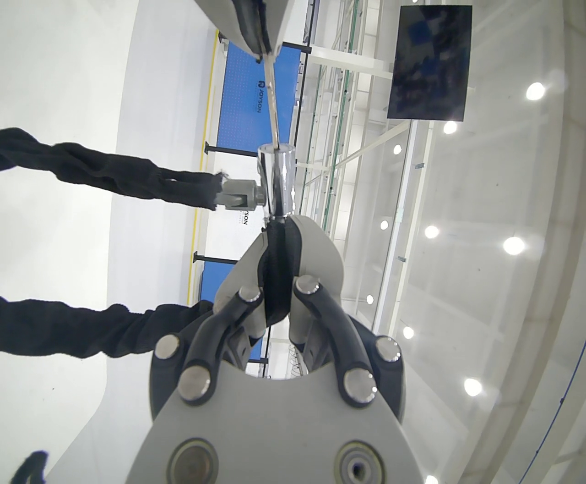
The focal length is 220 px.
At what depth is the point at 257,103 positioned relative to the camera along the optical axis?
2.56 metres

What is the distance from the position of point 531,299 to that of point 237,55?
5245 mm

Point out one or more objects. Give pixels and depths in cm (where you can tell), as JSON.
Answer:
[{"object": "lock", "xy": [275, 178], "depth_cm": 10.3}, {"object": "dark screen", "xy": [431, 61], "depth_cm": 243.7}, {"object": "key", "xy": [273, 115]}]

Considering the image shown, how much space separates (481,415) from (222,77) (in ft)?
21.36

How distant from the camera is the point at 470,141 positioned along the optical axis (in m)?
3.37

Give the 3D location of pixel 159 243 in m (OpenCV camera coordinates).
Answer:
(-1.114, 0.074, 1.827)

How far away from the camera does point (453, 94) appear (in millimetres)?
2373

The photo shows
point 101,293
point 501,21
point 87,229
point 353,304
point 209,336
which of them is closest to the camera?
point 209,336

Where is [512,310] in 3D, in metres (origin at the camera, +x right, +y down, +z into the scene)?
(3.383, 1.157, 3.232)

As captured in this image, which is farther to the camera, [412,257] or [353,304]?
[353,304]

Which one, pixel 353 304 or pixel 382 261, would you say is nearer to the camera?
pixel 382 261

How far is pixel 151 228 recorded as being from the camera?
1670 millimetres

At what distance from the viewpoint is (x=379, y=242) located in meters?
4.31

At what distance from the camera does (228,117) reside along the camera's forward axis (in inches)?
100.78

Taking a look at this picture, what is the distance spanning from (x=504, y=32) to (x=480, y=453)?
262.93 inches

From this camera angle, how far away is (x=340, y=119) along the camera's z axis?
4.62 meters

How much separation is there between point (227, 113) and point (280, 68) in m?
0.80

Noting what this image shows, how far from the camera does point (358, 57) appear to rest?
2606 millimetres
